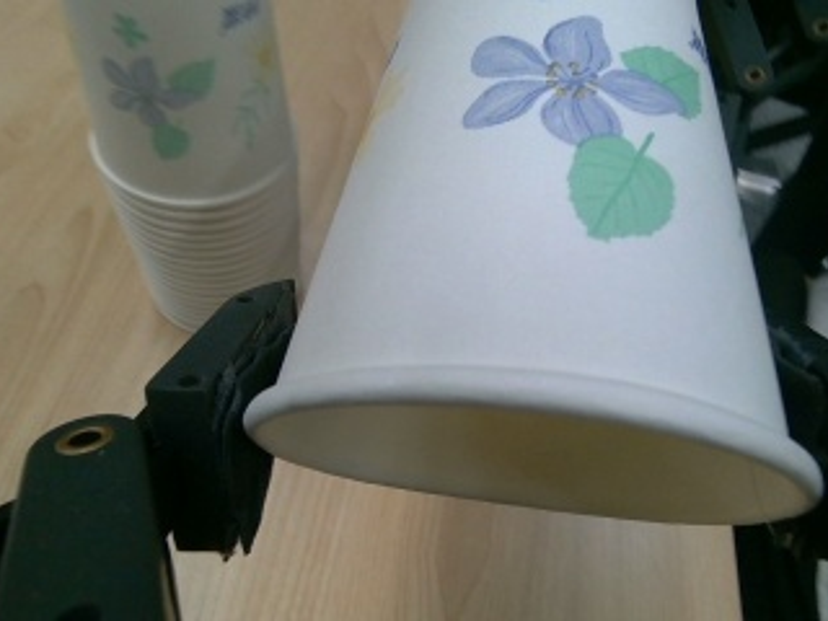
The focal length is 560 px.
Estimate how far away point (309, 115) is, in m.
0.357
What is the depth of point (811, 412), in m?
0.075
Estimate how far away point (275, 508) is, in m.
0.232
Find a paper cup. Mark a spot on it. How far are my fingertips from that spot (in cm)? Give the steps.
Where the fingertips would meet: at (479, 347), depth ≈ 11.4 cm
Paper cup: at (179, 58), depth ≈ 15.3 cm
Ahead = object depth − fingertip depth = 15.3 − 11.4 = 3.9 cm
Right of the fingertips ≈ -7.9 cm
Down from the fingertips ≈ -7.7 cm
Straight-line distance = √(ahead² + right² + down²) = √(3.9² + (-7.9)² + (-7.7)²) = 11.7 cm
